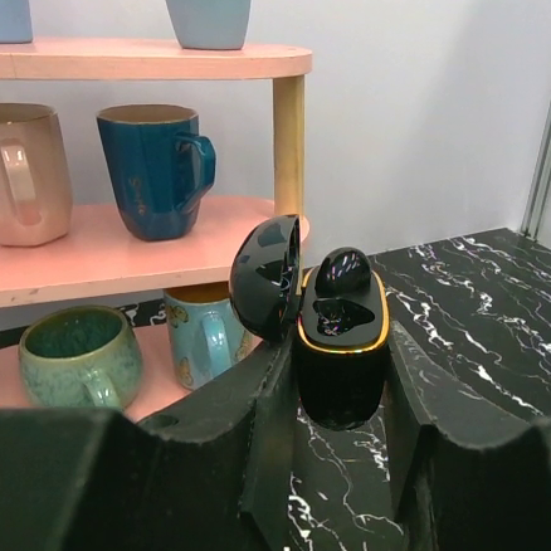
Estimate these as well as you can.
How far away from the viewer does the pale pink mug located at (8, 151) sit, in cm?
35.4 centimetres
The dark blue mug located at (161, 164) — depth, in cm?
41.0 centimetres
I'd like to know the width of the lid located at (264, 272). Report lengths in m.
0.016 metres
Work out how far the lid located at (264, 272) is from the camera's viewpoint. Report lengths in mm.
111 millimetres
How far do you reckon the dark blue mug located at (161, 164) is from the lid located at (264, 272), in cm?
34.1 centimetres
